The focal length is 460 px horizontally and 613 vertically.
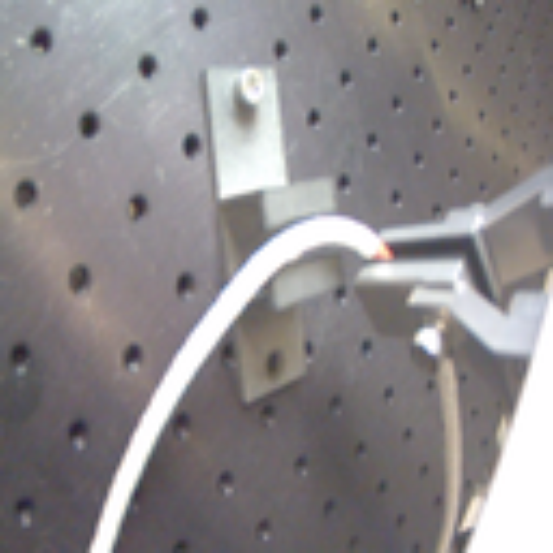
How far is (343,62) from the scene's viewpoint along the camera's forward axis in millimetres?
182

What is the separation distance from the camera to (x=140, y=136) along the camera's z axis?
0.131 m

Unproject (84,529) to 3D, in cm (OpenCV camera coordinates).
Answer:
(-5.9, 5.6, 12.1)

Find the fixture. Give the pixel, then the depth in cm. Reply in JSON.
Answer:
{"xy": [265, 222], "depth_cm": 12.7}

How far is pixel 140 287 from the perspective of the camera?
13.2cm

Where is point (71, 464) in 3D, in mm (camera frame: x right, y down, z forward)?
(-61, 40, 119)

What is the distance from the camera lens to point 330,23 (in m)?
0.178

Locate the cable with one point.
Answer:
(231, 300)

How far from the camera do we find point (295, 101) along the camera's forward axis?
0.549ft

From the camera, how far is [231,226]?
0.145 meters

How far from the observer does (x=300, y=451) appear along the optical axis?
17.1 centimetres

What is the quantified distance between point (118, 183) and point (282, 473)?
3.87 inches

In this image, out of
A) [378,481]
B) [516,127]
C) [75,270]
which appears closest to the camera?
[75,270]

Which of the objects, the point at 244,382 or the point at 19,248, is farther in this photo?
the point at 244,382

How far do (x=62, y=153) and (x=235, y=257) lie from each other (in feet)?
0.198

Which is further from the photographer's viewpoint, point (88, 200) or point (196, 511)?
point (196, 511)

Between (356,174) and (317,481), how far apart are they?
0.096m

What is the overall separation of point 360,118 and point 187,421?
0.117 metres

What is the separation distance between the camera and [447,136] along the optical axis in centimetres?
23.1
